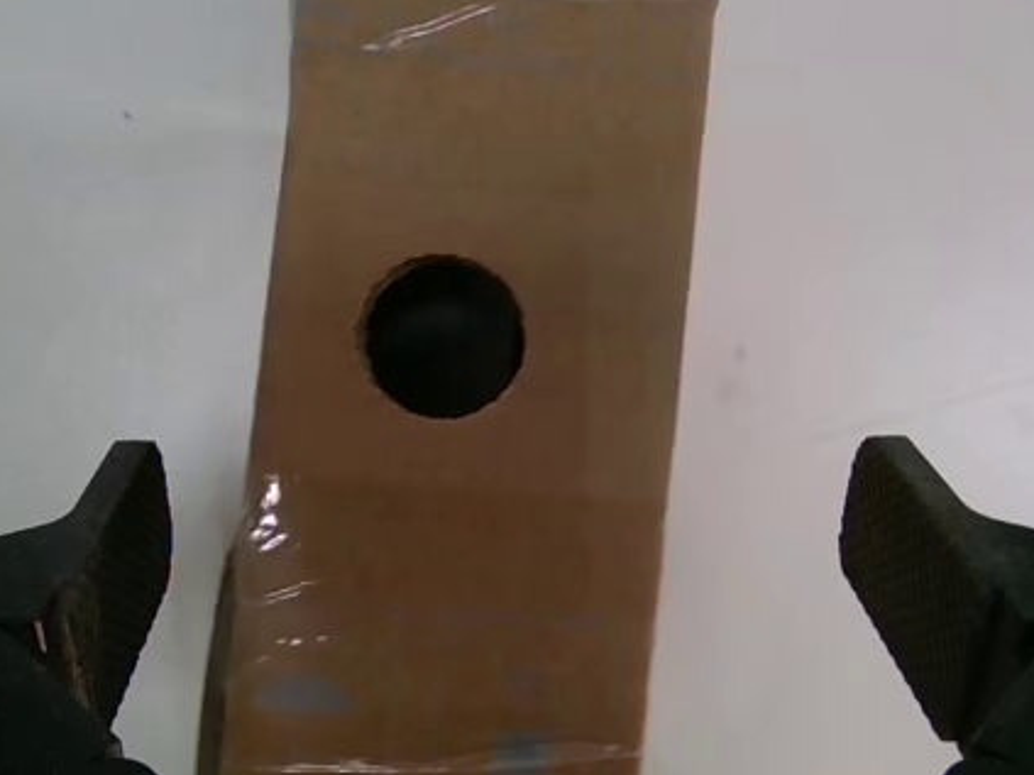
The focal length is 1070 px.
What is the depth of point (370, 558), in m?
0.144
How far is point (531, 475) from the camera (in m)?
0.144
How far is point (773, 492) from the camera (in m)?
0.365
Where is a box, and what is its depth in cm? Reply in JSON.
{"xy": [433, 627], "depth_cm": 14.4}
